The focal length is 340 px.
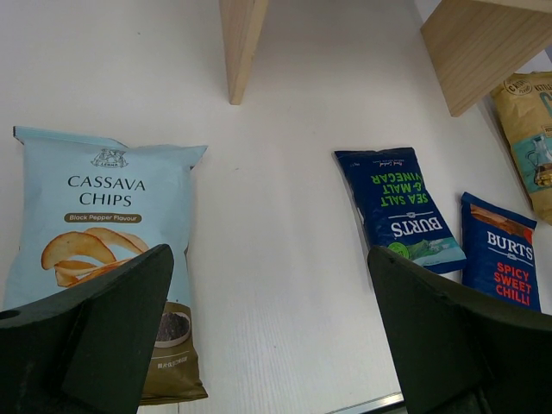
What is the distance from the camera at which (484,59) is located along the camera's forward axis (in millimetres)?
511

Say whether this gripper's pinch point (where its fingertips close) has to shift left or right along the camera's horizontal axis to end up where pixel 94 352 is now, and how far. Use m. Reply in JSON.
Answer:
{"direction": "left", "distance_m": 0.045}

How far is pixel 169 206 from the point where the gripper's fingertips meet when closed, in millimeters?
202

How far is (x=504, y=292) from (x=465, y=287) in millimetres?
434

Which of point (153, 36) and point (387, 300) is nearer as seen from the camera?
point (387, 300)

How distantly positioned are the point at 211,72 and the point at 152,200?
24.8 centimetres

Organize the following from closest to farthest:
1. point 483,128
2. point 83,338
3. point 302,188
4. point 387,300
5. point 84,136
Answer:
point 83,338
point 387,300
point 84,136
point 302,188
point 483,128

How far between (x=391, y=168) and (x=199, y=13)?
0.370 m

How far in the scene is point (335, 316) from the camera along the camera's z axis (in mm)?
402

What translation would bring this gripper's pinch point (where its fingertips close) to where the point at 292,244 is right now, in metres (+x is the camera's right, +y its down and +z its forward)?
(0.021, 0.023, 0.270)

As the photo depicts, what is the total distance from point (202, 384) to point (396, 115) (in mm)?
473

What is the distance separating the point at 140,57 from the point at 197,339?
0.373 m

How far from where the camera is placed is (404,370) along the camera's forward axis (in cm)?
11.2

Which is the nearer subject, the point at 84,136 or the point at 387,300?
the point at 387,300

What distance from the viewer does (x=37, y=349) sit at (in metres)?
0.064

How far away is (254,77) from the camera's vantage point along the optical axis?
1.622ft

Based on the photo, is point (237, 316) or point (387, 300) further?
point (237, 316)

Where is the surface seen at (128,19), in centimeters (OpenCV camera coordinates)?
(-21.0, -27.0, 47.0)

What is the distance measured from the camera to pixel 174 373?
0.964ft

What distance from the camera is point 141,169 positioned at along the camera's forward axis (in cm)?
32.2

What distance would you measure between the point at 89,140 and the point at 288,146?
9.60 inches

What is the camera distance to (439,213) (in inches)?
18.11

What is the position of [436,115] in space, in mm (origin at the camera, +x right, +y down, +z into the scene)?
(272, -162, 569)

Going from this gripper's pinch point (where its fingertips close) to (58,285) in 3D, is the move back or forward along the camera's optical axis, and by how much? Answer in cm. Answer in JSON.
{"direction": "forward", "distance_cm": 12.5}

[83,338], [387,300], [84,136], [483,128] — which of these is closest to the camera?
[83,338]

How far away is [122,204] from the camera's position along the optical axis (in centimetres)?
30.4

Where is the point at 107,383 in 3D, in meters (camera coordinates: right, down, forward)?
(-0.047, 0.048, 0.091)
